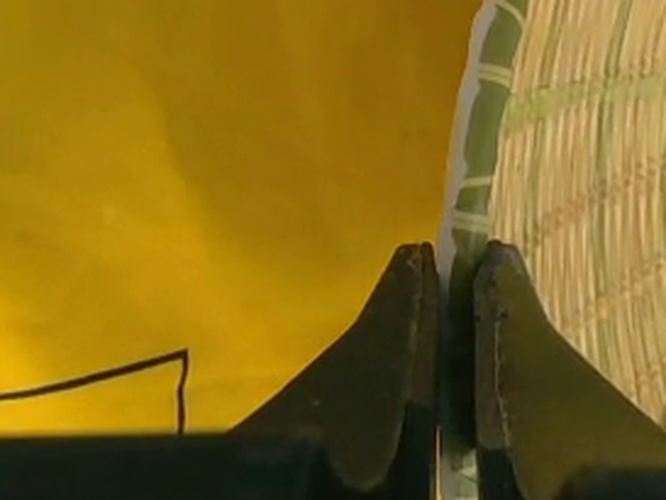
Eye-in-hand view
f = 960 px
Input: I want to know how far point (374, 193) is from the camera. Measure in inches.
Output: 9.1 inches.
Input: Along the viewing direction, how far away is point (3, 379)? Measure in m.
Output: 0.197 meters.
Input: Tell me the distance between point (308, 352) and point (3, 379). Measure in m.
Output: 0.075 meters.
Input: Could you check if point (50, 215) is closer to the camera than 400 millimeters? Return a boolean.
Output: True
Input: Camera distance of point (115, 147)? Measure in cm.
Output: 18.5 centimeters.
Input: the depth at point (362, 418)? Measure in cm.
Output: 8.4 centimeters.
